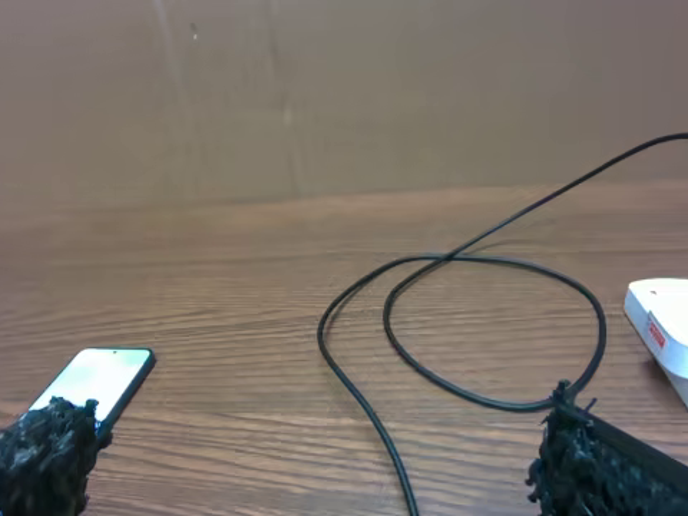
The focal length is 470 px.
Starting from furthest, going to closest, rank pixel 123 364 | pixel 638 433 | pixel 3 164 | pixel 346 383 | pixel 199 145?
pixel 3 164
pixel 199 145
pixel 123 364
pixel 346 383
pixel 638 433

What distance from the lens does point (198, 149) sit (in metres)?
0.64

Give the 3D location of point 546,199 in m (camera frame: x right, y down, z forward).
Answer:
(0.231, -0.066, 0.540)

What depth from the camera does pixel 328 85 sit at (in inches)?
22.66

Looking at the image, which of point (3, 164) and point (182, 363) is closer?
point (182, 363)

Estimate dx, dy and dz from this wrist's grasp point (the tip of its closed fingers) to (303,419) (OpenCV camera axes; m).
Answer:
(-0.024, 0.077, 0.225)

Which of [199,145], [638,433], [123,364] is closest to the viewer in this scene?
[638,433]

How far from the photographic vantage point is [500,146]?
1.922 ft

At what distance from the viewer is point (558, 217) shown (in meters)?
0.52

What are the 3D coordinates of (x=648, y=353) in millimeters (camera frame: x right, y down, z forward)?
(215, 67, 336)

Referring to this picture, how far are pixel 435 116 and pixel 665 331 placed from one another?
37.4 centimetres

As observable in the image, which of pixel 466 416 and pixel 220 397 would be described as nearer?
pixel 466 416

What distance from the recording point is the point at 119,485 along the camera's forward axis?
290 millimetres

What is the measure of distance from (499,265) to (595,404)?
17.2cm

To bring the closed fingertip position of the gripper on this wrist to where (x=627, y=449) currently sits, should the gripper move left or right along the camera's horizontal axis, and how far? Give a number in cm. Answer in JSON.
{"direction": "right", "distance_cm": 4.9}

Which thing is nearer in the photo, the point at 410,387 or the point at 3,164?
the point at 410,387

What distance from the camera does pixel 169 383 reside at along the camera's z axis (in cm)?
36.4

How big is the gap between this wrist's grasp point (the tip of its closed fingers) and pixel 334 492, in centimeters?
20.5

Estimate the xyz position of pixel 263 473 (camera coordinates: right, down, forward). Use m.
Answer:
(-0.051, 0.134, 0.287)

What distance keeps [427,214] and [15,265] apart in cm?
53.1

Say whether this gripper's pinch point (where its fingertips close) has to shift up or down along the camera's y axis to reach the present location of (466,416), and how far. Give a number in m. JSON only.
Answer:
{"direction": "down", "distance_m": 0.069}

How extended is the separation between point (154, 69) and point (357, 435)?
1.739 ft

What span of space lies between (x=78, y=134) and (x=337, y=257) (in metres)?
0.45

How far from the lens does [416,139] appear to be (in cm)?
59.4

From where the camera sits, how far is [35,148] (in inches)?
26.58

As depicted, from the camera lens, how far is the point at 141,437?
32.1 centimetres

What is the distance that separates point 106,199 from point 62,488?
712 mm
